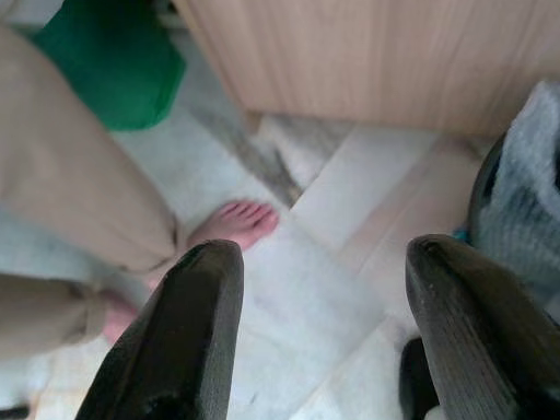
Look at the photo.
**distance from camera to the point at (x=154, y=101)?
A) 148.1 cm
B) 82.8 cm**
B)

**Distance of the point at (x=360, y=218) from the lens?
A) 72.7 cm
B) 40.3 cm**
A)

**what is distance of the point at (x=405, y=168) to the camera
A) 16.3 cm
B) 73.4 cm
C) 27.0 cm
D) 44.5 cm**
B)

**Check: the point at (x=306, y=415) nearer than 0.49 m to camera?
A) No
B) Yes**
A)

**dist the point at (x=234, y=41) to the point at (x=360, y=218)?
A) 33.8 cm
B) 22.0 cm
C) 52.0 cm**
A)

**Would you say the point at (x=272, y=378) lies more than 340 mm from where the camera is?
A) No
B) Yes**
B)

